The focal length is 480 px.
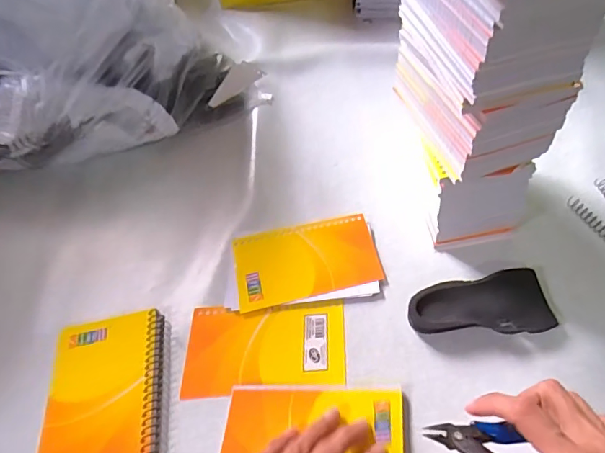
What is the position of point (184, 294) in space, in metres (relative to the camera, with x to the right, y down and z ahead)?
(-0.104, 0.062, 0.449)

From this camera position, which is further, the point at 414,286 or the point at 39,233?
the point at 39,233

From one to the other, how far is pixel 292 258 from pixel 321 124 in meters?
0.20

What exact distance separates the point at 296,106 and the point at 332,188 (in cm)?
14.5

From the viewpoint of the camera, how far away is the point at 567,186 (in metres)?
0.45

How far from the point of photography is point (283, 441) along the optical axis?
32.9 cm

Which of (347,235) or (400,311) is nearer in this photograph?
(400,311)

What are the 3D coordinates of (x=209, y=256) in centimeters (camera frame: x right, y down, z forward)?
(-8.6, 2.8, 47.4)

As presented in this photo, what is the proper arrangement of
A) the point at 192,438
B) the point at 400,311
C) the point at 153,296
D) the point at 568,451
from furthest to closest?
the point at 153,296 > the point at 400,311 > the point at 192,438 > the point at 568,451

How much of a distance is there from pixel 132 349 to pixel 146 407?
0.177 feet

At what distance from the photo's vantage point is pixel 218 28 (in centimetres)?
71.4

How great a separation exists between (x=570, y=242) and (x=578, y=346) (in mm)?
103

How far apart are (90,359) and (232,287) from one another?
0.12m

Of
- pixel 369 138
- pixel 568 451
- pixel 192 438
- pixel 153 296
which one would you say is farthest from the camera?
pixel 369 138

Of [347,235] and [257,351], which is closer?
[257,351]

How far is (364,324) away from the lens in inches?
15.76

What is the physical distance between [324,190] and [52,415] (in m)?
0.30

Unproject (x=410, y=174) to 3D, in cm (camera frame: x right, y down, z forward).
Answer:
(11.5, -5.5, 49.4)

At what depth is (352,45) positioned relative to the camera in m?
0.66

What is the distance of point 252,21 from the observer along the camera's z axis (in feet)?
2.39

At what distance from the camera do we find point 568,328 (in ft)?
1.20

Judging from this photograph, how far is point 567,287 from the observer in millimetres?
386

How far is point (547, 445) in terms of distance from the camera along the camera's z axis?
0.24 meters
